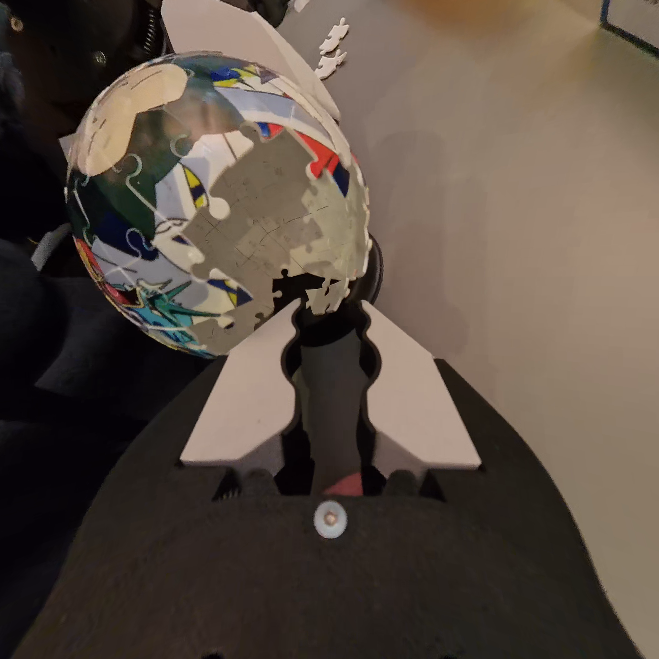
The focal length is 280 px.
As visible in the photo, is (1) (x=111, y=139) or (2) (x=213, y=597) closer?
(2) (x=213, y=597)

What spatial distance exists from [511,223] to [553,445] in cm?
10.2

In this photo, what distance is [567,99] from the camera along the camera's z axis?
140mm

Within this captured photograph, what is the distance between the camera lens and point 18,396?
14.5cm

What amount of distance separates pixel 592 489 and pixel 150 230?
168 millimetres

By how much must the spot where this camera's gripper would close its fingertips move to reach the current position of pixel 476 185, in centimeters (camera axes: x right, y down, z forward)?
(8.1, -6.6, 0.2)

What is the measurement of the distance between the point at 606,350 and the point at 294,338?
11.8cm

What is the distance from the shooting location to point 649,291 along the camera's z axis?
0.10 meters

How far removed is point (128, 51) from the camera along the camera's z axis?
133 mm

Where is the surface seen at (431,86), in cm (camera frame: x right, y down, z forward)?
(7.2, -17.1, 19.5)

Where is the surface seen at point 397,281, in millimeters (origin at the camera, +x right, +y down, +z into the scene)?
(40, -28, 164)

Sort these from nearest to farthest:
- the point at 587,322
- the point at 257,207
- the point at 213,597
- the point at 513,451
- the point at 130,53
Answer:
the point at 213,597, the point at 513,451, the point at 257,207, the point at 587,322, the point at 130,53

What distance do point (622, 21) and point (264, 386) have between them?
231 millimetres

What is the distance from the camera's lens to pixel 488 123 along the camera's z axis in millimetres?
161

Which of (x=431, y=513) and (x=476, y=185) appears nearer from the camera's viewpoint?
(x=431, y=513)

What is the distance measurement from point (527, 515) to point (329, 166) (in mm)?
108

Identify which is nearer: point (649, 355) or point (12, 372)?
point (649, 355)

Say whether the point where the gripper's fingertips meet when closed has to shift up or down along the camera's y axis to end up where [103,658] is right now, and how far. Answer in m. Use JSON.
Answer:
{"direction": "down", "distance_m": 0.058}

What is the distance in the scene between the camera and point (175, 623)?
0.126ft

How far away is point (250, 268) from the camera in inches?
3.63

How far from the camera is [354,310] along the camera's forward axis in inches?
4.96

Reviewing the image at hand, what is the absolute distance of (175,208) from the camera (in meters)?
0.08

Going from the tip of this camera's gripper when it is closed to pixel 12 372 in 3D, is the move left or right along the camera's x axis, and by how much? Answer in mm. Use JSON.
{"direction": "left", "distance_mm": 176}

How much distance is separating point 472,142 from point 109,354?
266mm

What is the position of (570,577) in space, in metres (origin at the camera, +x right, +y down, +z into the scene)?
(0.040, 0.041, 0.046)

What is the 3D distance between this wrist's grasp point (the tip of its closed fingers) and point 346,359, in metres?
0.04

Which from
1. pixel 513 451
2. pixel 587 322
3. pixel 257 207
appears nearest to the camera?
pixel 513 451
